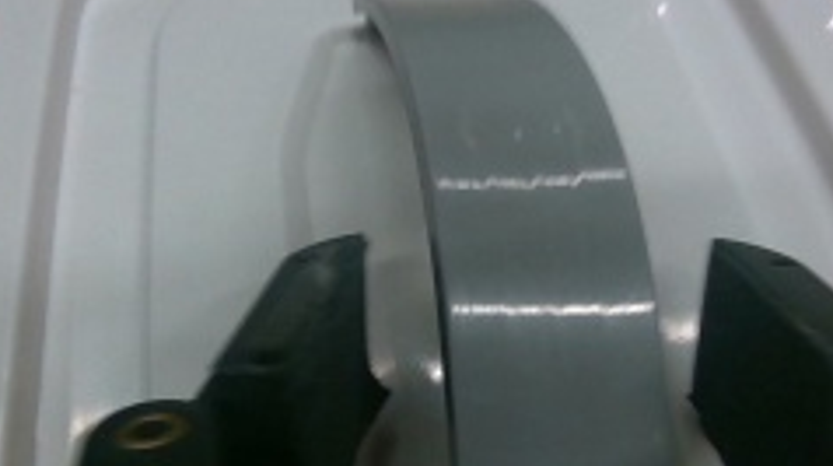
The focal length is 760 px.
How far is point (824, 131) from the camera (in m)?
0.145
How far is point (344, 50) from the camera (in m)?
0.156
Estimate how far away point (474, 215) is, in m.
0.075
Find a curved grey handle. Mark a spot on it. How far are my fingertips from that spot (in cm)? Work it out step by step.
Where the fingertips would meet: at (530, 324), depth ≈ 11.4 cm
Curved grey handle: at (537, 327), depth ≈ 7.2 cm
Ahead = object depth − fingertip depth = 7.2 − 11.4 = -4.2 cm
Right of the fingertips ≈ -0.3 cm
Down from the fingertips ≈ -0.2 cm
Total distance = √(ahead² + right² + down²) = √((-4.2)² + (-0.3)² + (-0.2)²) = 4.2 cm
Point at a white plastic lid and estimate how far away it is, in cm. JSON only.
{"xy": [57, 152], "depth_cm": 14.7}
